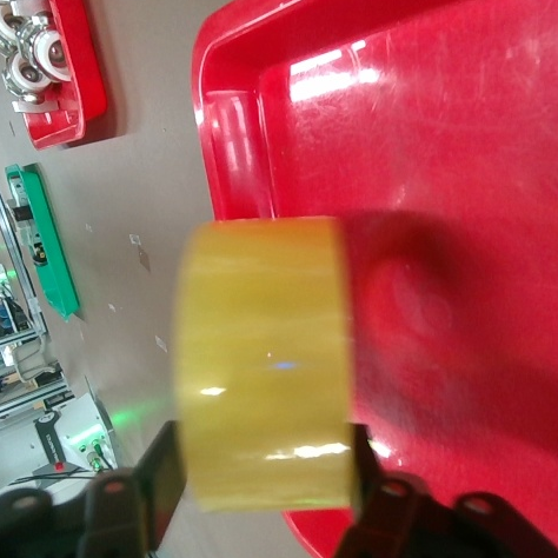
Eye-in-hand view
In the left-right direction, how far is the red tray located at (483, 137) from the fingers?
right 7.3 centimetres

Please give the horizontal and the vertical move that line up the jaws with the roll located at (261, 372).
left 0.0 centimetres, up 3.8 centimetres

